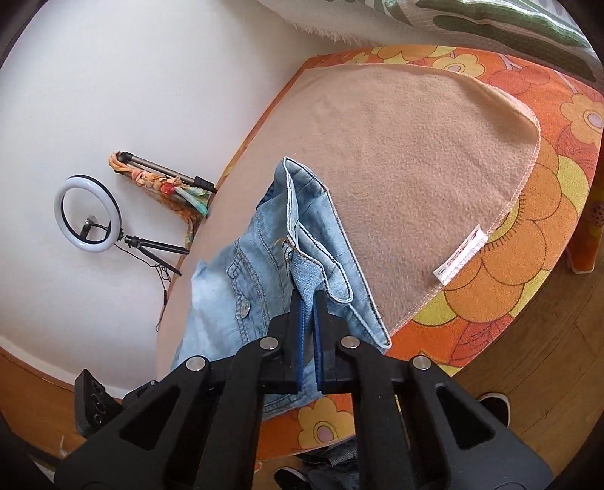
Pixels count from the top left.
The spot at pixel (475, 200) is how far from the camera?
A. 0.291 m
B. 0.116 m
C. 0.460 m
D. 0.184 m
B
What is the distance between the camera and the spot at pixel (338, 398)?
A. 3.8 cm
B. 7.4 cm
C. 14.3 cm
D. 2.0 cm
C
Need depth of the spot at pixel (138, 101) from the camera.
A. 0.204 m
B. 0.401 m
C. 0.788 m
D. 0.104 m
B
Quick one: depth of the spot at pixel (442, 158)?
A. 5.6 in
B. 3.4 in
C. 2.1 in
A
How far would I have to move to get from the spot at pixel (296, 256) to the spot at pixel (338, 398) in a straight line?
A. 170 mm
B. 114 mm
B
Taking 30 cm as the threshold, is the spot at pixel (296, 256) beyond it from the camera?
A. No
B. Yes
A
